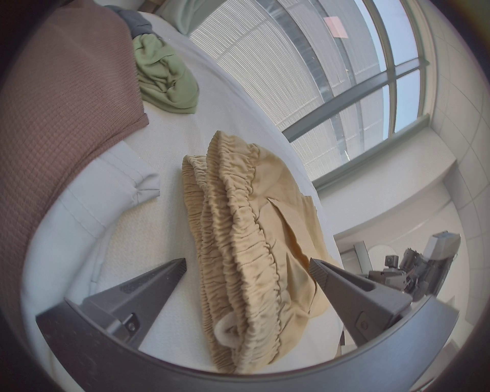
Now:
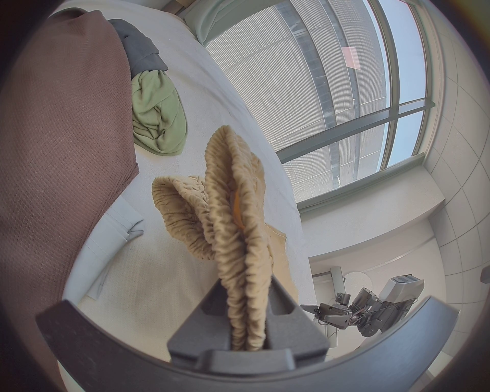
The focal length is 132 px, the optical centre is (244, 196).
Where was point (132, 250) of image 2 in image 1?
[144, 223]
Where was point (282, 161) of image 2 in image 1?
[289, 140]
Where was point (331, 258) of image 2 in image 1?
[352, 235]
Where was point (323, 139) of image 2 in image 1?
[323, 113]
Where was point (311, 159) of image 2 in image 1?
[316, 136]
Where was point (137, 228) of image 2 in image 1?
[150, 185]
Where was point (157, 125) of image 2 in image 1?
[165, 78]
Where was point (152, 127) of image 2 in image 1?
[160, 81]
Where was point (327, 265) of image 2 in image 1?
[350, 242]
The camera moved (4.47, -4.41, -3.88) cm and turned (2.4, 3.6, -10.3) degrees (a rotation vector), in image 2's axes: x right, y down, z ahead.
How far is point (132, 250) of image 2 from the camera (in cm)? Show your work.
Match in image 1: (144, 223)
Lens distortion: too large to triangulate
Depth by eye ≈ 9.6 cm
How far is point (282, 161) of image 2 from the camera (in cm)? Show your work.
Match in image 1: (289, 140)
Lens distortion: small
With the camera's turn undone = (289, 140) rotated by (-2.4, -3.6, 10.3) degrees = (288, 155)
Parallax in x = 288 - 282 = 6 px, too small to triangulate
Depth by eye ≈ 147.1 cm
